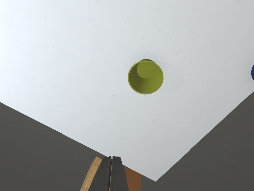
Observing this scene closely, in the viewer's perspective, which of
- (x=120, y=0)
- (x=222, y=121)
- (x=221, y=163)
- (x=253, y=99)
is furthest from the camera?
(x=221, y=163)

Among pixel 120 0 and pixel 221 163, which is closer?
pixel 120 0

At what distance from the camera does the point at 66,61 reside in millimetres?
461

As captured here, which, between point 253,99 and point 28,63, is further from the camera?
point 253,99

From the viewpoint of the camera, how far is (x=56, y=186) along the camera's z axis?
196.9 cm

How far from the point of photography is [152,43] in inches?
15.92

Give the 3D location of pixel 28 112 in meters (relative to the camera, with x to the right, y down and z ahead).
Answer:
(-0.378, 0.068, 0.574)

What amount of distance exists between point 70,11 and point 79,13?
0.025 meters

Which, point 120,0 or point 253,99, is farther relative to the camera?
point 253,99

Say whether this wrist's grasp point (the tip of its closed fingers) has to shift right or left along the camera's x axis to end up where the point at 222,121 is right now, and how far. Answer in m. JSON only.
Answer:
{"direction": "right", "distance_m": 0.807}

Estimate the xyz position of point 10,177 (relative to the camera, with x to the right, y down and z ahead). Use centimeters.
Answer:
(-159.4, 111.4, 203.0)

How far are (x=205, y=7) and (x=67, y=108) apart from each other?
51.1 cm

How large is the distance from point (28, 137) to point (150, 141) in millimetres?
1628

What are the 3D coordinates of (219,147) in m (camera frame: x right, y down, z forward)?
(0.839, 0.474, 1.348)

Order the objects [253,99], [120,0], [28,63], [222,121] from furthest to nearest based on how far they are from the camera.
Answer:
[222,121] > [253,99] > [28,63] > [120,0]

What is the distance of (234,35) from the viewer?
37.0 centimetres

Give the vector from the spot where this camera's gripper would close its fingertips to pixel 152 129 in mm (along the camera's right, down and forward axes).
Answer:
(101, 64, 399)

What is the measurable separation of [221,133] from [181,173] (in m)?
0.607

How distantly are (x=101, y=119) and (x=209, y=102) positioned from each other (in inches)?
14.22

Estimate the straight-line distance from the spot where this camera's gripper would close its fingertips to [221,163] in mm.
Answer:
1695

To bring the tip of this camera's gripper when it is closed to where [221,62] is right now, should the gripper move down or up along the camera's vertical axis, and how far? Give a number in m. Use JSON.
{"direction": "up", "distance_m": 0.143}

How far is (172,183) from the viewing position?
163.3 centimetres

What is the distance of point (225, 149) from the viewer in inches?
53.02

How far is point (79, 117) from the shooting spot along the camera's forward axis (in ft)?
1.800

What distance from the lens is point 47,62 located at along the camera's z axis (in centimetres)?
47.3

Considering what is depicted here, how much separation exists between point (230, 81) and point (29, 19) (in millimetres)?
596

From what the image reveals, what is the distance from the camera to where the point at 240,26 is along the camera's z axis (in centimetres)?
36.0
